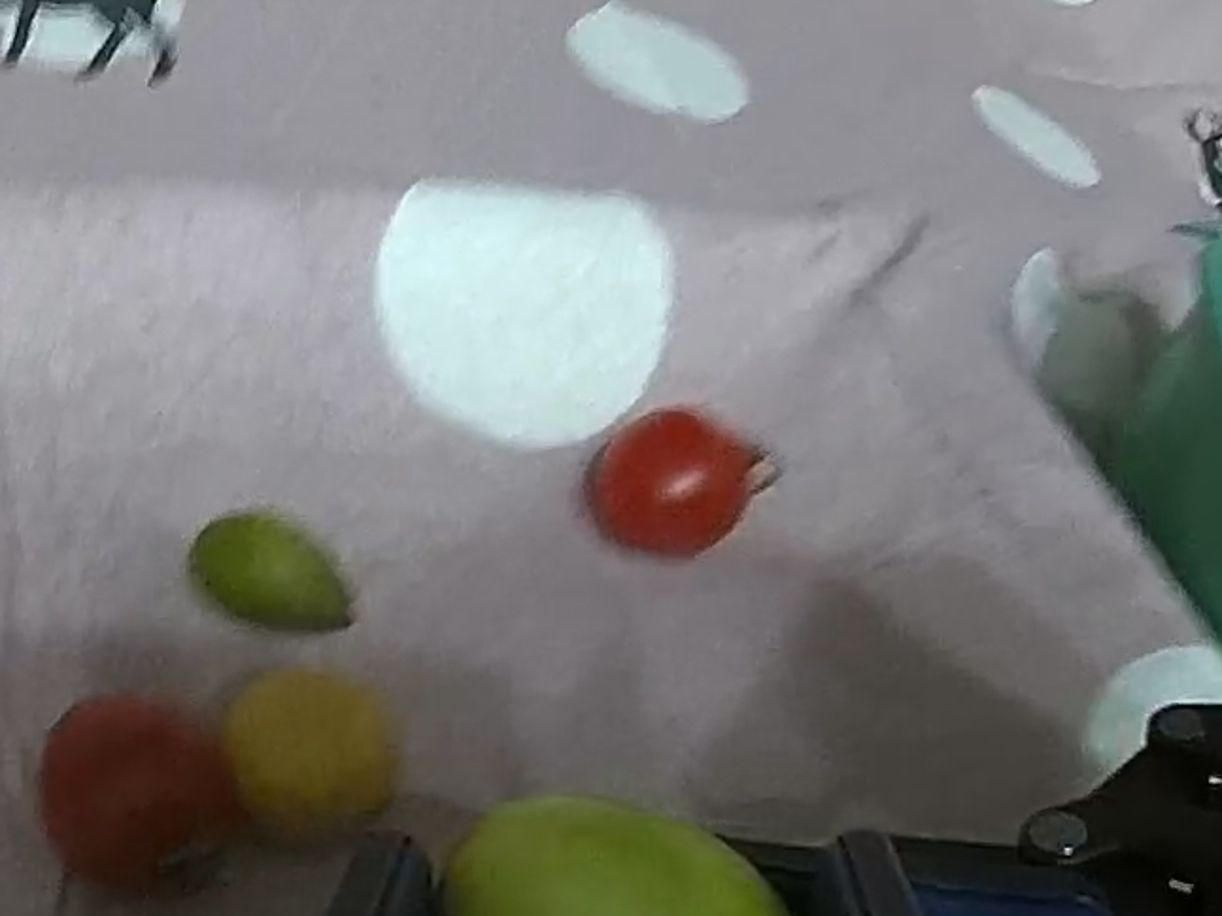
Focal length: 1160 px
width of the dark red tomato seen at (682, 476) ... 3.0 centimetres
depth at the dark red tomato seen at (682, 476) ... 22.2 centimetres
